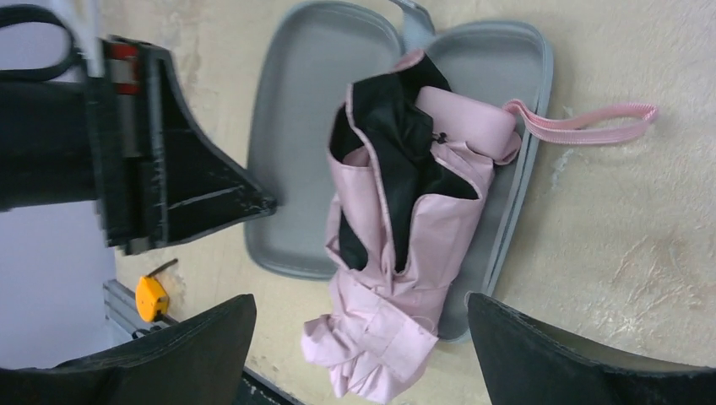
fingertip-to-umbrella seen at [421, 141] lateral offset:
right 1.2 in
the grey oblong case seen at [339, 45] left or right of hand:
left
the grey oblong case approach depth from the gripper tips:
6.6 in
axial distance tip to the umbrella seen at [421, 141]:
2.6 in
